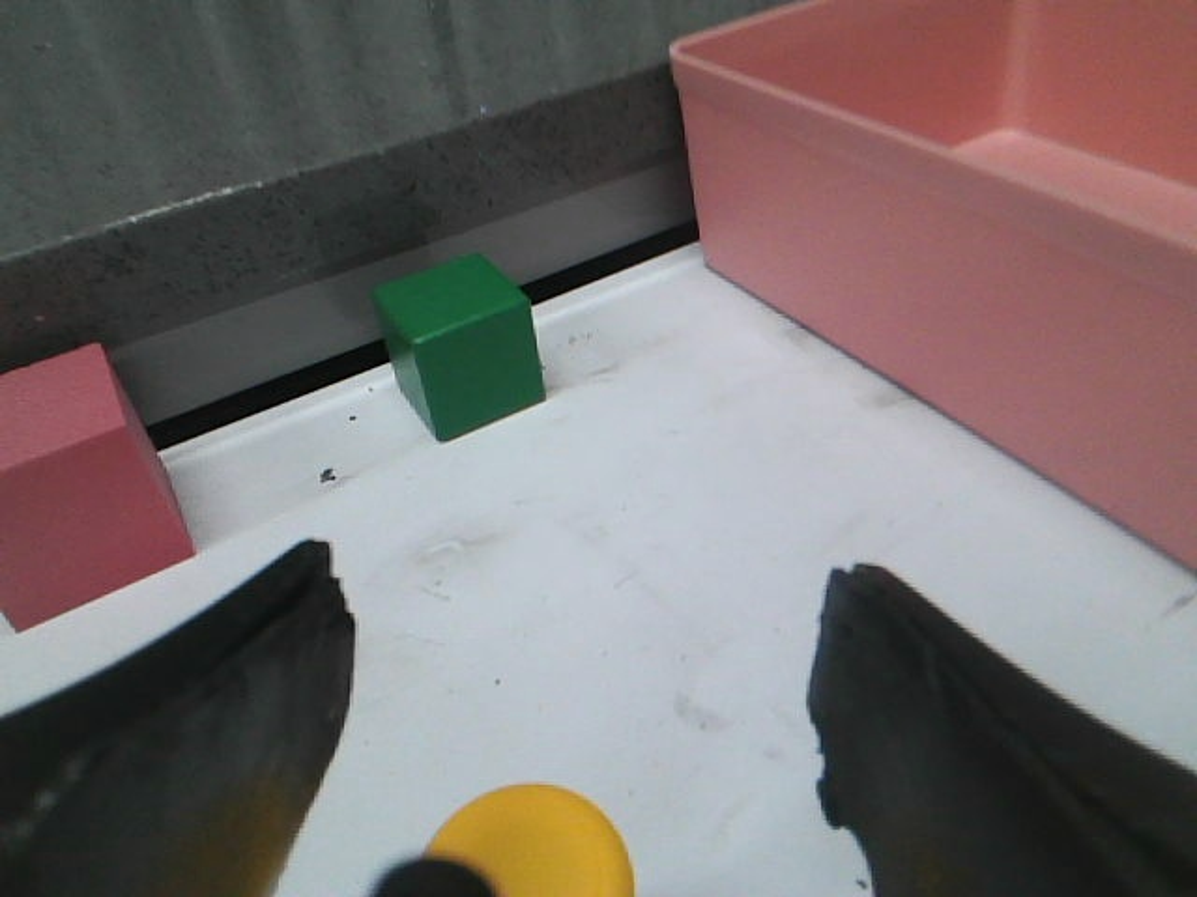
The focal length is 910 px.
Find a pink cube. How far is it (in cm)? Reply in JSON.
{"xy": [94, 524], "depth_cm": 30.1}
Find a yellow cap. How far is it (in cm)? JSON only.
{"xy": [537, 840], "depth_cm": 16.5}
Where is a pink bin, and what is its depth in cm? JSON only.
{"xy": [954, 182], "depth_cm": 28.4}
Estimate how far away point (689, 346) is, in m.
0.40
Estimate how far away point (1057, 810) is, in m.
0.07
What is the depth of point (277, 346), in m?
0.38
